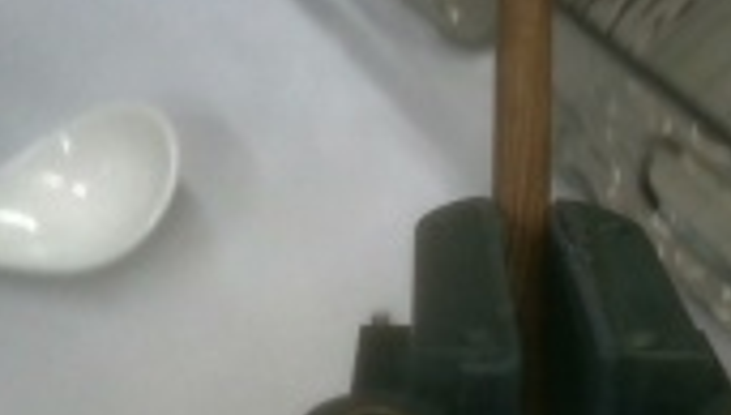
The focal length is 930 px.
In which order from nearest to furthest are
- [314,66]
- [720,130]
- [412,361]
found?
[412,361] → [720,130] → [314,66]

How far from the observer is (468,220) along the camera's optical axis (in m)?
0.095

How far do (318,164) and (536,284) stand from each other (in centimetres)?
15.9

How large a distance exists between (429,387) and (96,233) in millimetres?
178

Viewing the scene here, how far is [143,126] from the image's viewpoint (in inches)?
9.39

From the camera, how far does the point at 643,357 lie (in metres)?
0.072

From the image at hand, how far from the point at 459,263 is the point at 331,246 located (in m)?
0.153

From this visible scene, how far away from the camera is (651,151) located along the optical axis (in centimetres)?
17.8

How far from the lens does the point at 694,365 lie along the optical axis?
0.236 ft

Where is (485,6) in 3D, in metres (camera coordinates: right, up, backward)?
(0.031, 0.051, -0.237)

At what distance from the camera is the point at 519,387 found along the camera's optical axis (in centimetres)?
7.4

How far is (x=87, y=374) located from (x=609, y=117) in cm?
14.2

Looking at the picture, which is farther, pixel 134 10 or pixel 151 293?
pixel 134 10

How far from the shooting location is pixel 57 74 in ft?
0.889

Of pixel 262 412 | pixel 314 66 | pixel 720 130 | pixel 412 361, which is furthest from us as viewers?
pixel 314 66

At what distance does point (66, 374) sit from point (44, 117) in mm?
74

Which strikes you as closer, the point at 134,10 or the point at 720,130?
the point at 720,130

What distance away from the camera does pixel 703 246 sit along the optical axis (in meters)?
0.189

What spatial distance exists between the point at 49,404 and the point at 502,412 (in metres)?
0.186

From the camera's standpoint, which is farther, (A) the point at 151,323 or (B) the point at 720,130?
(A) the point at 151,323

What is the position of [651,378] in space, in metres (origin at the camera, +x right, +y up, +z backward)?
(0.023, -0.014, -0.072)

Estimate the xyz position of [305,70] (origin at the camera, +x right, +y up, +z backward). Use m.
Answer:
(-0.016, 0.038, -0.259)

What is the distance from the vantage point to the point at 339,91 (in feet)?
0.839
